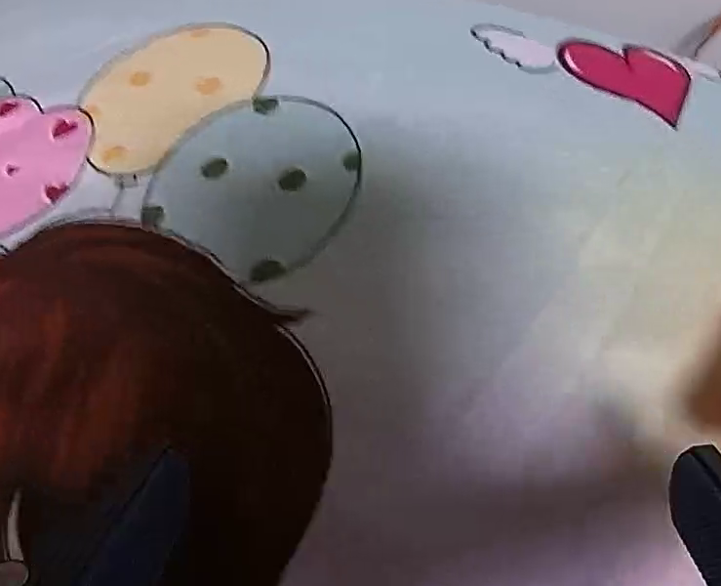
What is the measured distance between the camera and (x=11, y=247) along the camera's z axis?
150 mm

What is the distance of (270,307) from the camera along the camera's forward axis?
147mm

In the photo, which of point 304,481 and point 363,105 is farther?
point 363,105

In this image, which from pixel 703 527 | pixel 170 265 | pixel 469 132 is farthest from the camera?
pixel 469 132

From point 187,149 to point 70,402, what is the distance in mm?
79

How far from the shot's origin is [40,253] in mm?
150

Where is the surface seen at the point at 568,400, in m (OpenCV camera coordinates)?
(0.051, 0.027, 0.140)

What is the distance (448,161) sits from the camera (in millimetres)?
169

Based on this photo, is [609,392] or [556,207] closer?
[609,392]

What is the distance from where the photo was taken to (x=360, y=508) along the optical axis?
12.7 cm

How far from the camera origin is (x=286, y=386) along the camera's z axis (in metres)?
0.14

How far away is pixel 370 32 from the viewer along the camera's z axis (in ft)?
0.63

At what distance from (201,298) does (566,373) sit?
0.305 feet

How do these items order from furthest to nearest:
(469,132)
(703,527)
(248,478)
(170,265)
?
(469,132) > (170,265) > (248,478) > (703,527)

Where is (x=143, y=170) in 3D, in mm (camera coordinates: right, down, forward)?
(-63, -35, 163)

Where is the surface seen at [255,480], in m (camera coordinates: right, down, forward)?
(-0.024, 0.041, 0.128)

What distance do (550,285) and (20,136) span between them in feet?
0.56

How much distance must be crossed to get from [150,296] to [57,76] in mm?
98

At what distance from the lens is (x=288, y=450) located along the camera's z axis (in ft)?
0.43

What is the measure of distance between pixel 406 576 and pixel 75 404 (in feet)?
0.28

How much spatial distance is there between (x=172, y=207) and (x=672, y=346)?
14.2 centimetres

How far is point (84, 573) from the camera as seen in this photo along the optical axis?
0.236 feet

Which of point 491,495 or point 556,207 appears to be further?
point 556,207
